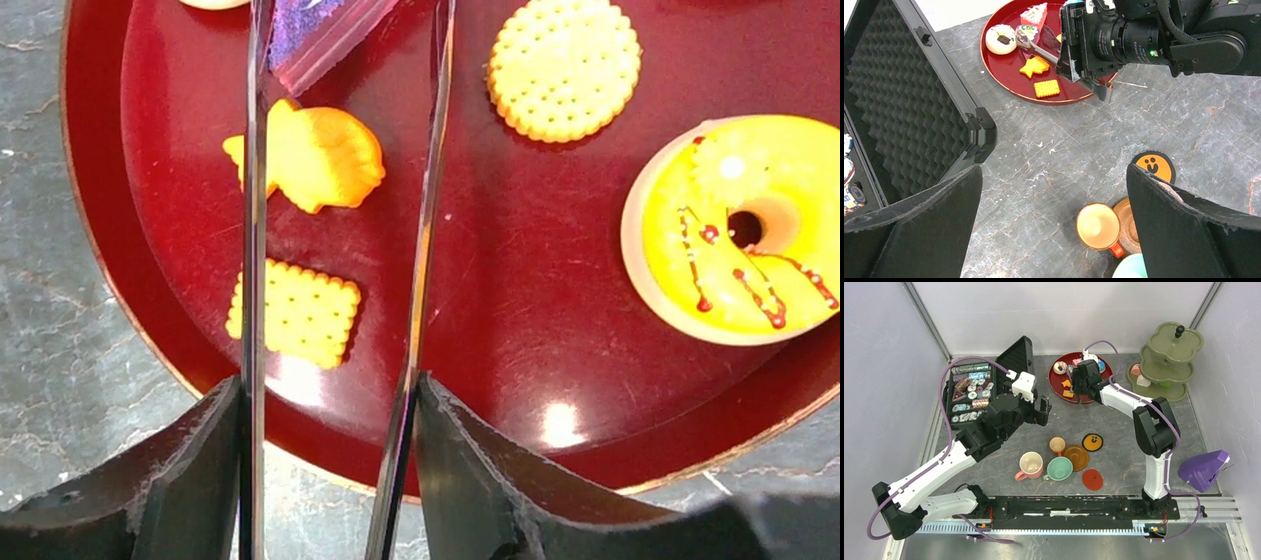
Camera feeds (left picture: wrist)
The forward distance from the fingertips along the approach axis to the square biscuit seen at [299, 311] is 6 centimeters.
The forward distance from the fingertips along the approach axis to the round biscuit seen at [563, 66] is 10 centimeters.
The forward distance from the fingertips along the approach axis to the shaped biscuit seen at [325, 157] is 9 centimeters.
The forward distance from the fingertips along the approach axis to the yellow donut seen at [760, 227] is 6 centimeters.
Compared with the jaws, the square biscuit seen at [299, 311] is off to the left.
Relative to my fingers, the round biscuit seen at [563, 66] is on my right.
